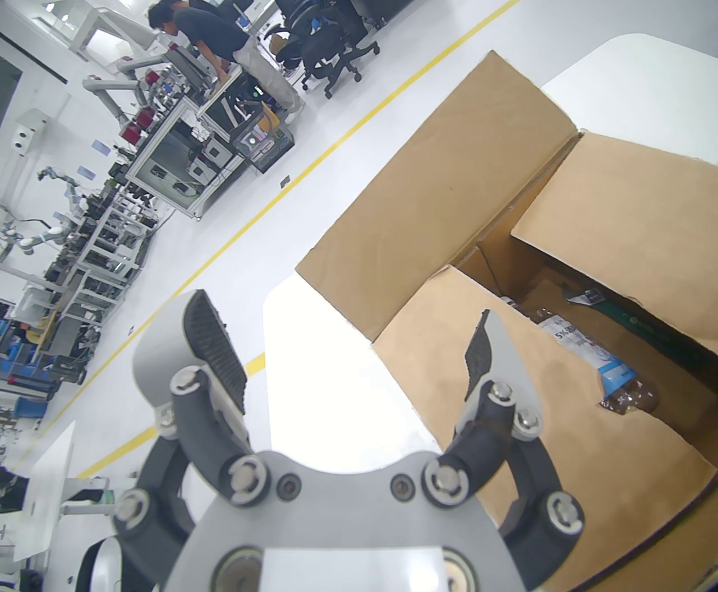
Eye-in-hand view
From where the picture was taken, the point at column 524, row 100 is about 0.24 m away.
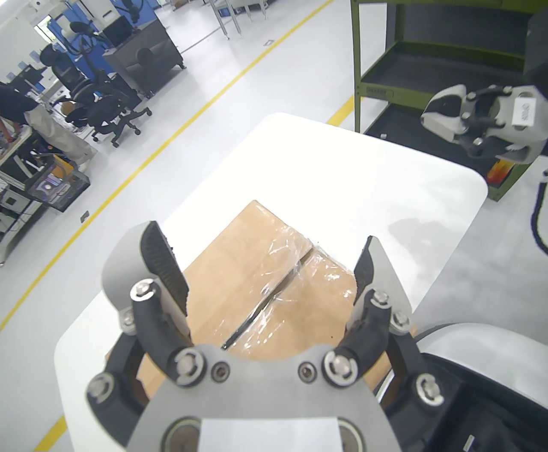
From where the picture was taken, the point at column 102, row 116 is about 2.32 m away.
